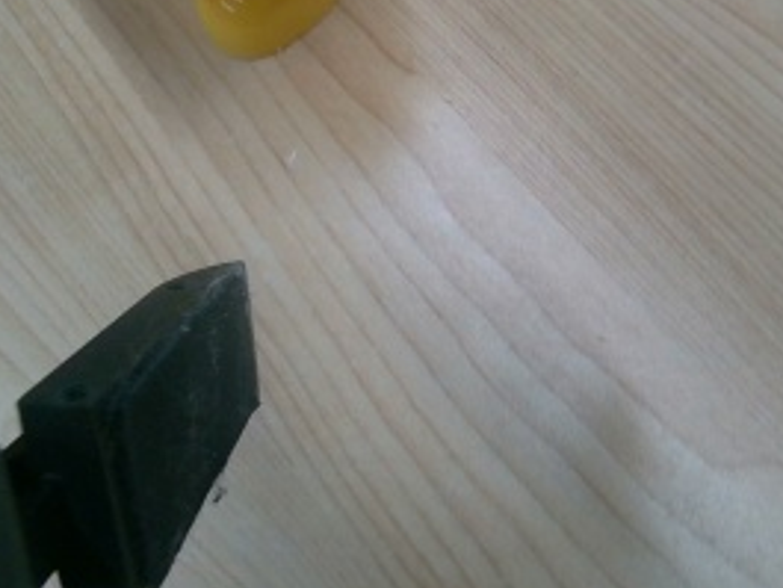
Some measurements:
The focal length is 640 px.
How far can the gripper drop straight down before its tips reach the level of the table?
I'd estimate 1.7 inches.
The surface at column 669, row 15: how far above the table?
It's 0.0 inches up.
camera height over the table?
The camera is at 6.0 inches.
